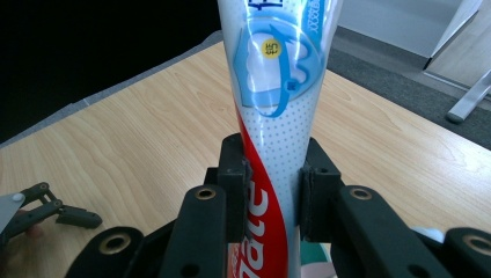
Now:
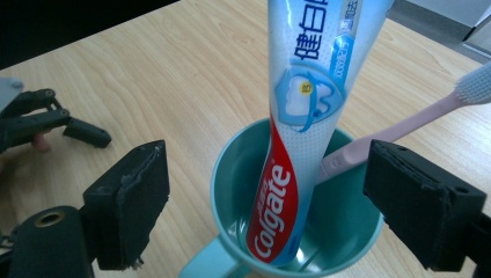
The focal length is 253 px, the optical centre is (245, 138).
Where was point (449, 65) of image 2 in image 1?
[399, 121]
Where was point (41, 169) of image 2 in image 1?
[33, 256]
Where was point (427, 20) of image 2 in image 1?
[390, 52]
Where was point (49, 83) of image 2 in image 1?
[39, 164]
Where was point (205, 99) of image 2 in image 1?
[187, 170]
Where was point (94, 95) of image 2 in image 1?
[83, 173]
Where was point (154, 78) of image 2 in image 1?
[140, 151]
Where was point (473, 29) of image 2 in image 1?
[430, 59]
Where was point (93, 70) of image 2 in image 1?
[81, 146]
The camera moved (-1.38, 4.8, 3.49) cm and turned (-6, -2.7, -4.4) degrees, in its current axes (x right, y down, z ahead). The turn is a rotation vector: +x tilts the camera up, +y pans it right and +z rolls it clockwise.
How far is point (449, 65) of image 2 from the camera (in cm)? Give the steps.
Same point in image 1: (399, 121)
Lens distortion: small
With the camera's turn undone = (399, 121) rotated by (6, 2.7, 4.4) degrees = (419, 106)
Parallax in y = 106 - 65 = 41 px
Pixels from centre = 106 - 138 = -32 px
Depth = (focal length * move down - pixels from centre * move ahead) / parallax = (253 * 4.8 - (-32) * 3.49) / 41 = (1214.4 - (-111.68)) / 41 = 1326.08 / 41 = 32.3 cm
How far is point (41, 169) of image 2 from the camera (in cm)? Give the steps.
Same point in image 1: (33, 256)
Lens distortion: small
With the camera's turn undone = (33, 256) rotated by (6, 2.7, 4.4) degrees = (53, 207)
Parallax in y = 207 - 169 = 38 px
Pixels from centre = 207 - 138 = 69 px
Depth = (focal length * move down - pixels from centre * move ahead) / parallax = (253 * 4.8 - 69 * 3.49) / 38 = (1214.4 - 240.81) / 38 = 973.59 / 38 = 25.6 cm
